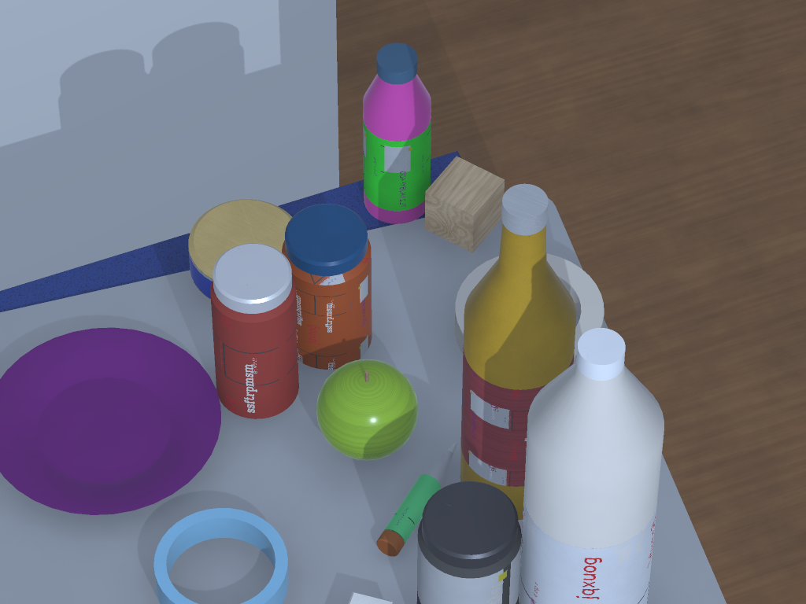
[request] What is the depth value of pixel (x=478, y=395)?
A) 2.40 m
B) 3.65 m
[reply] A
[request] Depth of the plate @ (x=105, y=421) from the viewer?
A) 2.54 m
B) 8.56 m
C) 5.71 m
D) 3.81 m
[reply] A
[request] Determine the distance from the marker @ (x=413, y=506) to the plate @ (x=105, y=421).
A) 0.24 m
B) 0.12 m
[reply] A
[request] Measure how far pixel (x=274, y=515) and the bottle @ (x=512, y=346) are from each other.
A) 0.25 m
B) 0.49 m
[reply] A
